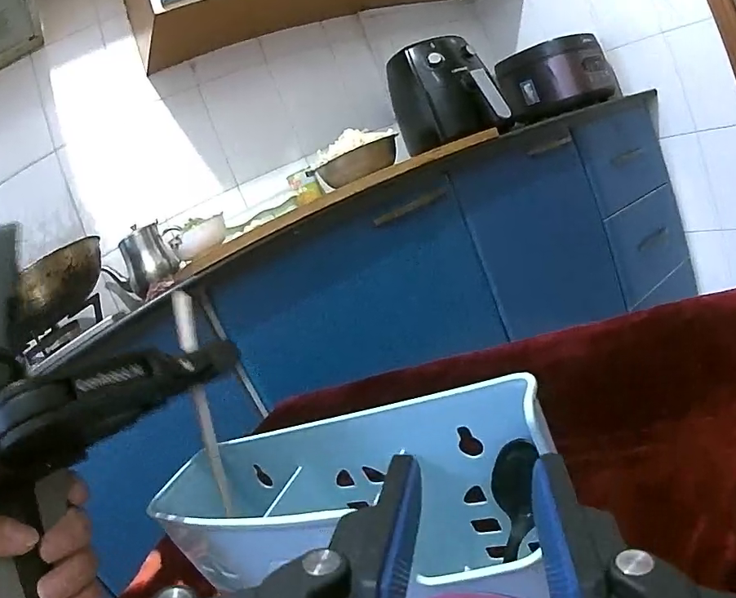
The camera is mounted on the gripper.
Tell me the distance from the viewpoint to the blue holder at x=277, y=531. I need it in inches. About 6.3 inches.
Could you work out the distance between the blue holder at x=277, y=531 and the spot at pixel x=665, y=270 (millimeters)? Around 1353 millimeters, point to point.
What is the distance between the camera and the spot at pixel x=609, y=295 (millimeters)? Its depth is about 1083 millimeters.
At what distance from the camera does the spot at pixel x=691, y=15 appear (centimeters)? The camera is 94.2 centimeters from the spot at pixel x=691, y=15.
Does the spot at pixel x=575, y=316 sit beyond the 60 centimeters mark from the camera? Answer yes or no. yes
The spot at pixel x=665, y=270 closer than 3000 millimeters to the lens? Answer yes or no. yes
